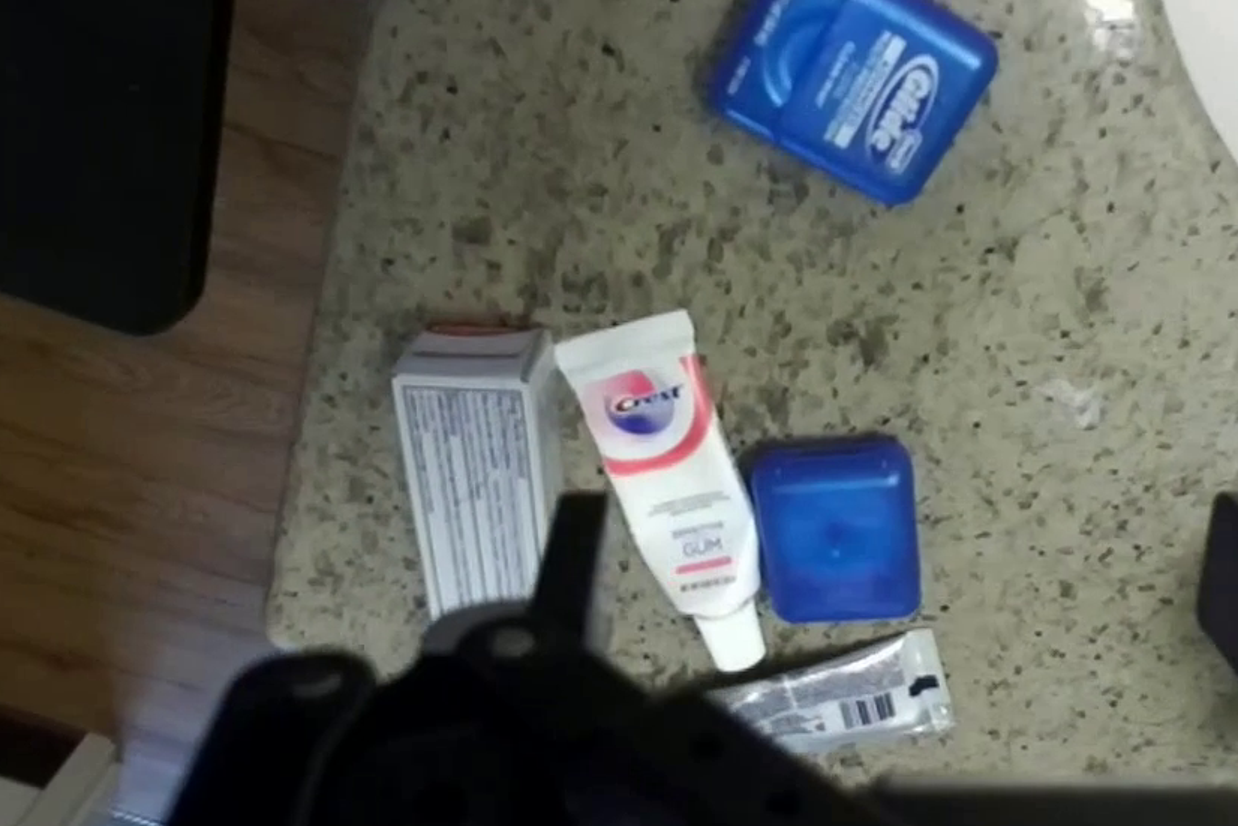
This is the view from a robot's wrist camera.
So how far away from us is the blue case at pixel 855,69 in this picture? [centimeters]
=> Looks like 22.7 centimeters.
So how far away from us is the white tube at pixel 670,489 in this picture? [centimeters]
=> Looks like 29.4 centimeters.
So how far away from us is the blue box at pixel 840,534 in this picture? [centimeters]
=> Looks like 28.4 centimeters.
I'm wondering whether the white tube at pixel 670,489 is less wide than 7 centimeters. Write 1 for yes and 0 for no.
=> 1
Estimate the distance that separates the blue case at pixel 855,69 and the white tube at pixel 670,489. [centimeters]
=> About 12.0 centimeters, straight-line.
